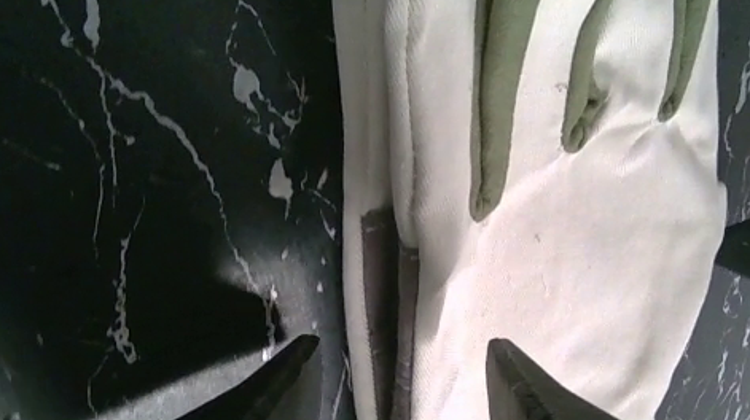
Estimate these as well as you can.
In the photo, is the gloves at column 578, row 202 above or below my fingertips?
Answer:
Above
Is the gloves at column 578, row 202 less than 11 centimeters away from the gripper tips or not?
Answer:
Yes
